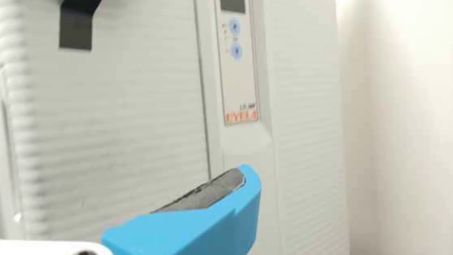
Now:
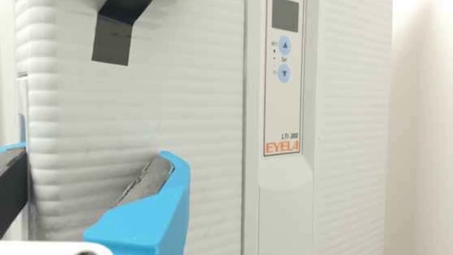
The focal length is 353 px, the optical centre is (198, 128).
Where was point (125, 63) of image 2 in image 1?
[89, 49]
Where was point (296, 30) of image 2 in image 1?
[243, 12]
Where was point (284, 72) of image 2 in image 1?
[236, 50]
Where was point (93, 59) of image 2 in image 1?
[60, 47]
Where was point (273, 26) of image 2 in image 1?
[222, 10]
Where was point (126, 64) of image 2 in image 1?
[90, 49]
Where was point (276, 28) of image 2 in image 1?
[225, 11]
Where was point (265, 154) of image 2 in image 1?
[226, 123]
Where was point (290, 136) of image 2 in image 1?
[248, 106]
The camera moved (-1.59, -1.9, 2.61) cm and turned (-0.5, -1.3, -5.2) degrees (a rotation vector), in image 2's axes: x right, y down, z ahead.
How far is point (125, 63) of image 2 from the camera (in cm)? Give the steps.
In image 1: (89, 49)
Lens distortion: small
Corrected for the turn = (89, 49) rotated by (0.5, 1.3, 5.2) degrees = (105, 37)
Shift in y = 37 - 63 = -26 px
Pixels from centre = 37 - 128 = -91 px
Depth = (focal length * move down - pixels from centre * move ahead) / shift = (353 * (-1.9) - (-91) * 2.61) / (-26) = (-670.7 - (-237.51)) / (-26) = -433.19 / (-26) = 16.7 cm
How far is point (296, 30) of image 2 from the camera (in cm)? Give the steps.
In image 1: (243, 12)
Lens distortion: small
Corrected for the turn = (243, 12) rotated by (0.5, 1.3, 5.2) degrees = (262, 13)
Shift in x = 262 - 296 = -34 px
Pixels from centre = 262 - 198 = 64 px
Depth = (focal length * move right - pixels from centre * move ahead) / shift = (353 * (-1.59) - 64 * 2.61) / (-34) = (-561.27 - 167.04) / (-34) = -728.31 / (-34) = 21.4 cm
